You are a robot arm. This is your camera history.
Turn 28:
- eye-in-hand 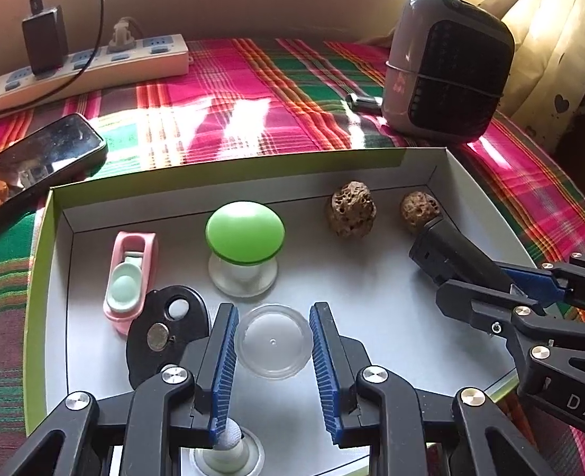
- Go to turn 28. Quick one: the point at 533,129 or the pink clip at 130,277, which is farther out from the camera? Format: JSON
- {"result": "point at 533,129"}
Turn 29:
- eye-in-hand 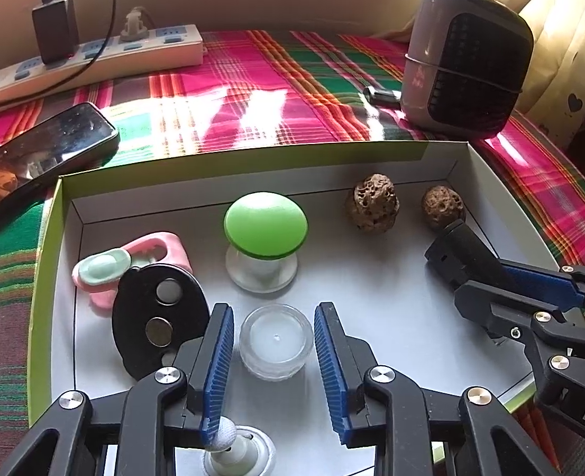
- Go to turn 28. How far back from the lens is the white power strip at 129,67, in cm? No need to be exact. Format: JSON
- {"result_cm": 26}
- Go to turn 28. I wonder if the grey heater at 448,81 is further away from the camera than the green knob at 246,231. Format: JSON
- {"result": true}
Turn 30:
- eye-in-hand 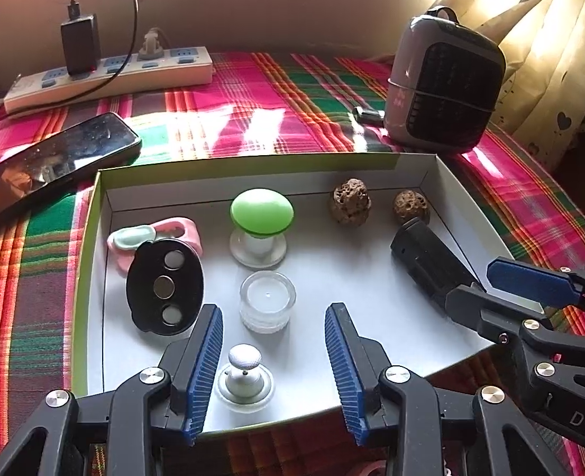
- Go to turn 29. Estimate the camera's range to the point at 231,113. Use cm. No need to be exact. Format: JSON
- {"result_cm": 23}
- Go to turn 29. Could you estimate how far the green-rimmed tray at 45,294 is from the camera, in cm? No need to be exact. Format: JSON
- {"result_cm": 10}
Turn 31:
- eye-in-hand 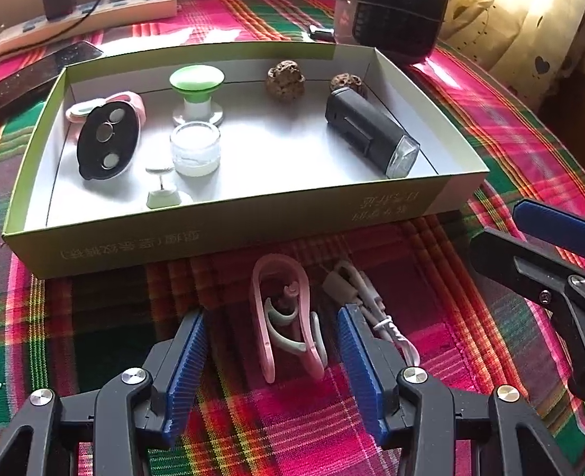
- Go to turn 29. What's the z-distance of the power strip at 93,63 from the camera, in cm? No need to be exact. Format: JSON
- {"result_cm": 23}
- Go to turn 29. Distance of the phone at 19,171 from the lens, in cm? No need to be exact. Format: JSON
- {"result_cm": 15}
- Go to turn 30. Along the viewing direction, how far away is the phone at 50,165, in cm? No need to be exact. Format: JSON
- {"result_cm": 19}
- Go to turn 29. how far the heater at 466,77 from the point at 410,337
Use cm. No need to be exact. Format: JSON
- {"result_cm": 20}
